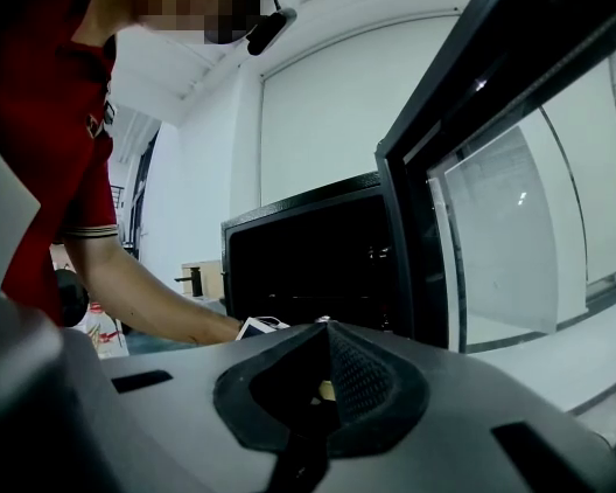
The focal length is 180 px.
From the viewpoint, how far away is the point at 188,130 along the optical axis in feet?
4.934

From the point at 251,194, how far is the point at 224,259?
0.861 metres

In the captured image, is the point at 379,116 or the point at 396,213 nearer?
the point at 396,213

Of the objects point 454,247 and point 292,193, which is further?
point 292,193

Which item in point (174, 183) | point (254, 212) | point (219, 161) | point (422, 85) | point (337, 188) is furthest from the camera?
point (174, 183)

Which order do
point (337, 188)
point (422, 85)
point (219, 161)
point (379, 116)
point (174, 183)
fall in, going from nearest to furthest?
point (422, 85), point (337, 188), point (379, 116), point (219, 161), point (174, 183)

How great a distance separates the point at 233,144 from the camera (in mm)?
1030

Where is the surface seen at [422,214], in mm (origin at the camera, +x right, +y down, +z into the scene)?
(91, -25, 122)

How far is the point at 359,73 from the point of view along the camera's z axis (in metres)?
0.809

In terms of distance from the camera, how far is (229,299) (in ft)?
1.203

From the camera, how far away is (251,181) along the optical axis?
1.137 metres

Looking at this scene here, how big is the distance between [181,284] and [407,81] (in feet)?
7.126

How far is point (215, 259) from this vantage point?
3.472 feet

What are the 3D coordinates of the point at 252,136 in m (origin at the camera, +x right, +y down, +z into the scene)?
(-0.429, -0.811, 1.157)

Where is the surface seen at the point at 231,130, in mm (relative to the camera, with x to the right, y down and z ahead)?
(-554, -801, 1055)

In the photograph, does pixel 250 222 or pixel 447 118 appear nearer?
pixel 447 118

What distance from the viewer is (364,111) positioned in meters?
0.806

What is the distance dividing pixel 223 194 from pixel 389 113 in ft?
3.539

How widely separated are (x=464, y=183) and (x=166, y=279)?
2.162m

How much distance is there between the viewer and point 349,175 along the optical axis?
0.859 m

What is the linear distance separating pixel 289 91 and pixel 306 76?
0.176 metres

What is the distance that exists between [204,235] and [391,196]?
1.272m

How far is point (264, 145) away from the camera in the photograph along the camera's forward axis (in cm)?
118.0
